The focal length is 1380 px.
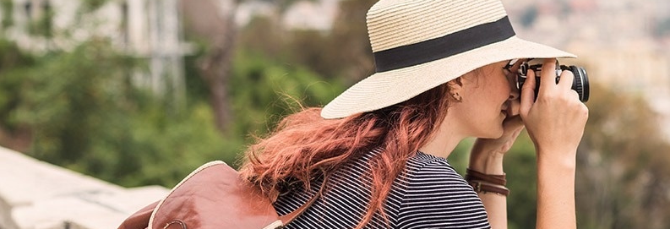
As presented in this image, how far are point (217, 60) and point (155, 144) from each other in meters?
11.4

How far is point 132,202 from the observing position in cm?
343

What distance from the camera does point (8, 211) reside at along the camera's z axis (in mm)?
3460

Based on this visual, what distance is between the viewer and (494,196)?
2.25 metres

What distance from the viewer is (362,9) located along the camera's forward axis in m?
29.0

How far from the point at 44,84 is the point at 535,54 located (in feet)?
38.3

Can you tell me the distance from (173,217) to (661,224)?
29.5 metres

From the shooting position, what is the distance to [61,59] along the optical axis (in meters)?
13.0

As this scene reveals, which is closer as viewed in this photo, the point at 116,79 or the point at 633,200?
the point at 116,79

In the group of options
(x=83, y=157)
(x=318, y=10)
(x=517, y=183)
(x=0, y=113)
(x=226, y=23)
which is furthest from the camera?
(x=318, y=10)

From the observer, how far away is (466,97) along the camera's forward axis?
2.04 meters

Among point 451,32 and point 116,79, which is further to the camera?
point 116,79

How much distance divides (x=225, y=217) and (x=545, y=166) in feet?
1.56

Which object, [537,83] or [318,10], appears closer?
[537,83]

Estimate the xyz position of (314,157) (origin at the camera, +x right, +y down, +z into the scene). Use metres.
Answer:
(-0.03, 0.06, 1.99)

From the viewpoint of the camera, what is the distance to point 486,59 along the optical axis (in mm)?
1956

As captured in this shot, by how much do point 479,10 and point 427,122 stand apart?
18cm

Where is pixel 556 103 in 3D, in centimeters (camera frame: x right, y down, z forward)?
(33, -2, 203)

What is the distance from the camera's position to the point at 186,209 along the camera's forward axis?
6.49 feet

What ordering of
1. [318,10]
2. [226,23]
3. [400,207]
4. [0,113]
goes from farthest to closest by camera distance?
1. [318,10]
2. [226,23]
3. [0,113]
4. [400,207]

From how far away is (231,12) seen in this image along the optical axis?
25.7 metres

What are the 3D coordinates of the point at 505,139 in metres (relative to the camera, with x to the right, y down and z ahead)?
(0.27, 0.04, 2.18)

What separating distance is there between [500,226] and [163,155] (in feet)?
36.6
